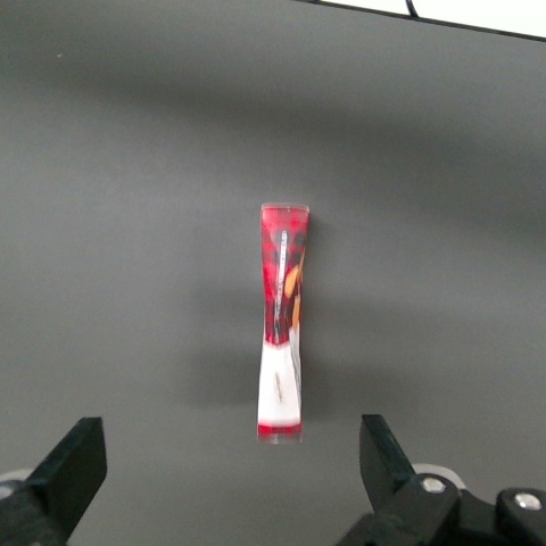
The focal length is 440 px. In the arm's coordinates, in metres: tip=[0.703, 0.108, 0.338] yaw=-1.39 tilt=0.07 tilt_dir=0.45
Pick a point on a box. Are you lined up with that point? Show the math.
Box: pixel (281, 321)
Going straight down, the gripper lands at: (254, 296)
Gap right in the picture: about 0.027 m
Gap up in the picture: about -0.007 m
Picture right, in the arm's axes = (cos(yaw), sin(yaw)) = (cos(-1.39), sin(-1.39)) = (0.180, -0.984)
Picture up, in the arm's axes = (-sin(yaw), cos(yaw)) = (0.984, 0.180)
Move = gap right * picture right + gap up * picture up = 0.027 * (0.180, -0.984) + (-0.007) * (0.984, 0.180) = (-0.002, -0.028) m
Goal = tip + move = (0.703, 0.108) + (-0.002, -0.028) = (0.701, 0.080) m
Length of the move = sqrt((-0.002)^2 + (-0.028)^2) = 0.028 m
Lined up (within 0.02 m)? 0.028 >= 0.02, so no
